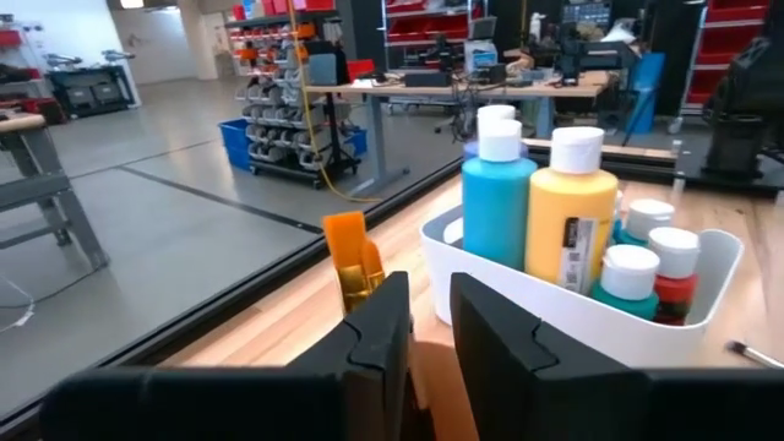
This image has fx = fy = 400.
Question: Is it false that the yellow bottle @ (572, 188) sits right of the photo's centre?
Answer: No.

Question: From the camera's perspective, if the gripper moves sideways to knock the yellow bottle @ (572, 188) aside, is the gripper side farthest from the yellow bottle @ (572, 188) its right or left?
Answer: Left.

